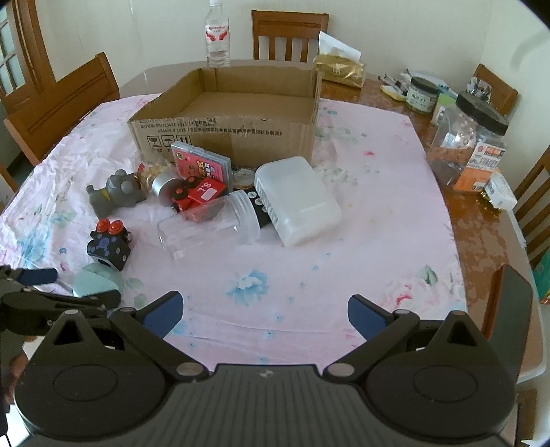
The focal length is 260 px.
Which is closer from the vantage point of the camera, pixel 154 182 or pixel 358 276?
pixel 358 276

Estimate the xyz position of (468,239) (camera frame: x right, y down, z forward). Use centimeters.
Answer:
(27.2, 0.4, 26.9)

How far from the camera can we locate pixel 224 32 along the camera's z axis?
47.5cm

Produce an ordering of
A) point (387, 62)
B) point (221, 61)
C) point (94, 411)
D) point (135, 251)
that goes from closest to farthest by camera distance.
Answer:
point (94, 411) < point (135, 251) < point (221, 61) < point (387, 62)

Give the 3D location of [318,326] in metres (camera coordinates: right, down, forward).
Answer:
(0.045, 0.080, 0.215)

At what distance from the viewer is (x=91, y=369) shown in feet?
0.153

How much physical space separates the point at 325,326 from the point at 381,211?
16.3 cm

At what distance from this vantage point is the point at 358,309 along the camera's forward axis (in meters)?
0.116

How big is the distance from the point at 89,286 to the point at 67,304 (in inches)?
3.19

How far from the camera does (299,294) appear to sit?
233 millimetres

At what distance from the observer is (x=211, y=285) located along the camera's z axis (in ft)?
0.782

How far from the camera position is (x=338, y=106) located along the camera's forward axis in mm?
456

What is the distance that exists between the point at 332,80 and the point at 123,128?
0.496 meters

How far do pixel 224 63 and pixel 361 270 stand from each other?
61.0 centimetres

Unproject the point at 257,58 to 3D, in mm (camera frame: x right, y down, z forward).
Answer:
(-55, -934, 1105)

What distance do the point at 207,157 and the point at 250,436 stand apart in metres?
0.273

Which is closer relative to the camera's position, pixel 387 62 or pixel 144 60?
pixel 387 62

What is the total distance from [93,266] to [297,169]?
0.812 ft

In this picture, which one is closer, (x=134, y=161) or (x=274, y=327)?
(x=274, y=327)

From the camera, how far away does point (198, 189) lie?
27.5cm

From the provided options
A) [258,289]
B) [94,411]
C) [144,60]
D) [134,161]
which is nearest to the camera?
[94,411]

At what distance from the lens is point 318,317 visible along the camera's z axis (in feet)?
0.721

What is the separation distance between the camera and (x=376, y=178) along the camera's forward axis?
328 mm
